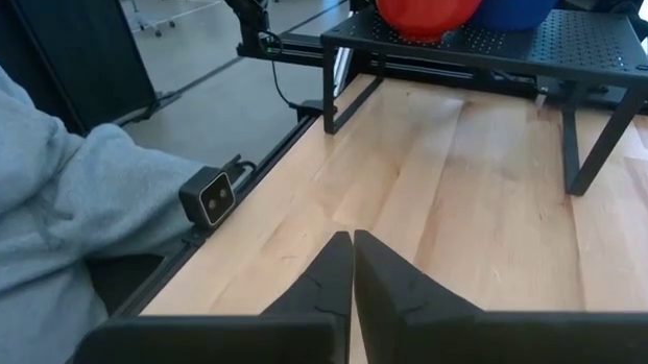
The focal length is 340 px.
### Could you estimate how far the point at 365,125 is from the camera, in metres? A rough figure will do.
0.51 m

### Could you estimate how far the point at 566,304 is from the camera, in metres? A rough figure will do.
0.28 m

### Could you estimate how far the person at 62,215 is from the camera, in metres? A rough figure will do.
0.51 m

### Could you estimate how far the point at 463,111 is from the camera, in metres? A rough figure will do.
0.53 m

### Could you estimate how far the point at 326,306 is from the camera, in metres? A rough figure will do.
0.06 m

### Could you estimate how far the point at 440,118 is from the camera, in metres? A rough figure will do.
0.52 m

